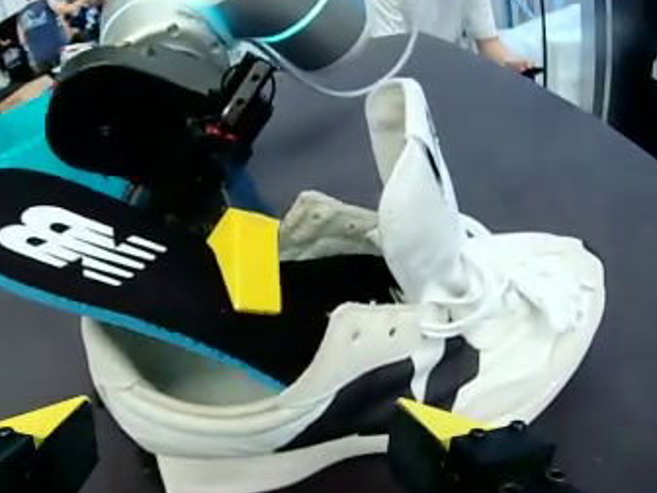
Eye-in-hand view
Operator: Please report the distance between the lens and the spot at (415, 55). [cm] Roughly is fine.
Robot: 75
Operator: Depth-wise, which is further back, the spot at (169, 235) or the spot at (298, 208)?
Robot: spot at (298, 208)
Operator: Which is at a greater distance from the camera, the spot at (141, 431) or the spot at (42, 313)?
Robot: spot at (42, 313)
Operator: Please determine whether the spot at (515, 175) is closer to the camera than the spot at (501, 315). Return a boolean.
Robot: false
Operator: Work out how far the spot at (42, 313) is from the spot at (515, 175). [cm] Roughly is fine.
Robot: 49
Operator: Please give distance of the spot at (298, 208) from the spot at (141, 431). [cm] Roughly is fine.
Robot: 12
